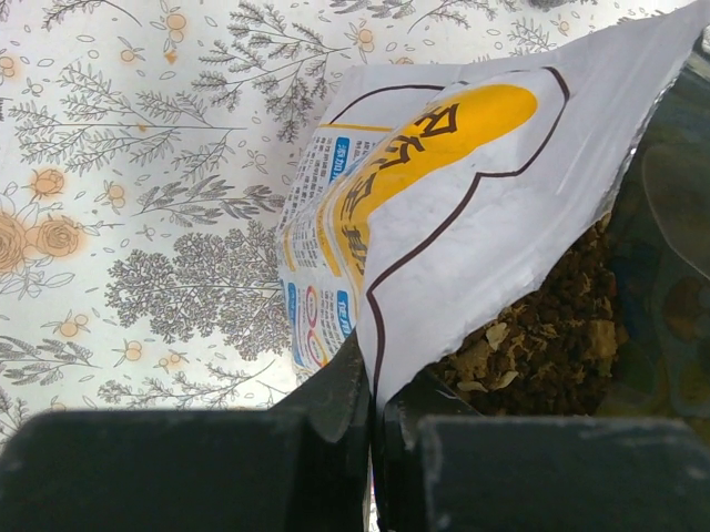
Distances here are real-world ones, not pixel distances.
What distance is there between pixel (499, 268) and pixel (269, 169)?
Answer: 296 mm
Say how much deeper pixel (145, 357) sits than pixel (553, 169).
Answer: 259 mm
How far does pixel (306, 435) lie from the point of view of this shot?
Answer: 42 mm
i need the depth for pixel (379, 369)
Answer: 97 mm
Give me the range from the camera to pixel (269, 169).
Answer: 371 mm
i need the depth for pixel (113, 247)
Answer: 361 mm
